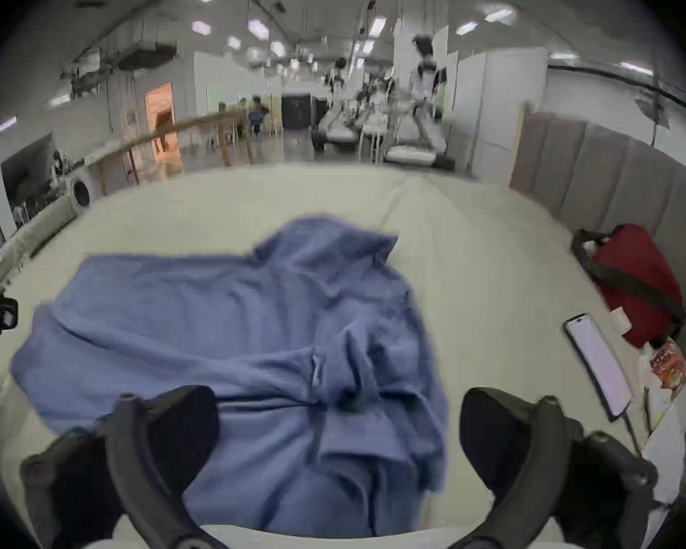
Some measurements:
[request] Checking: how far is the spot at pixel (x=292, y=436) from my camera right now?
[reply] 13.4 centimeters
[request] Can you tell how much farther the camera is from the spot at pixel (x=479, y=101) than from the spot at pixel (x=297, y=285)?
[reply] 180.8 centimeters
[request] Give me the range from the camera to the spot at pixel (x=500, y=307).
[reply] 24.4 centimeters
